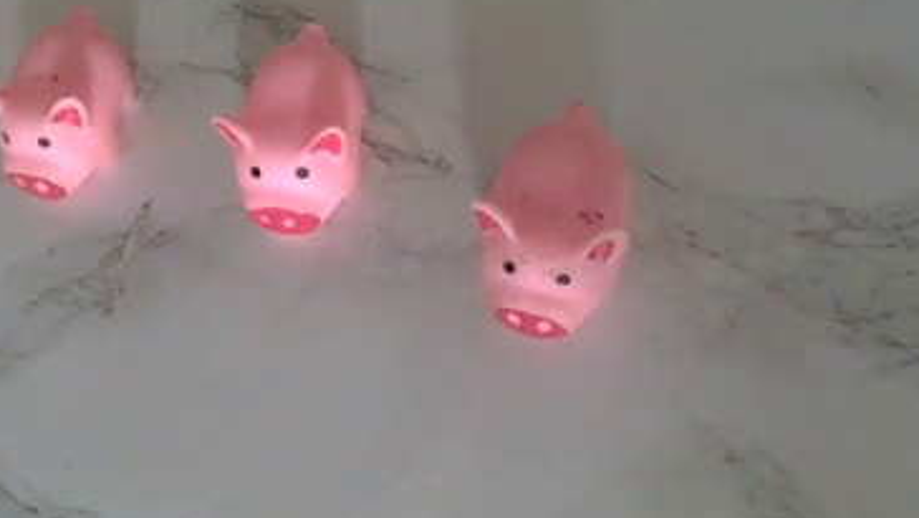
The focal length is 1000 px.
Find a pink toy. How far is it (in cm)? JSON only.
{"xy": [556, 210], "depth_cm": 20.7}
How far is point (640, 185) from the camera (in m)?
0.235
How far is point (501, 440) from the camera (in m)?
0.214
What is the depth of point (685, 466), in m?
0.204
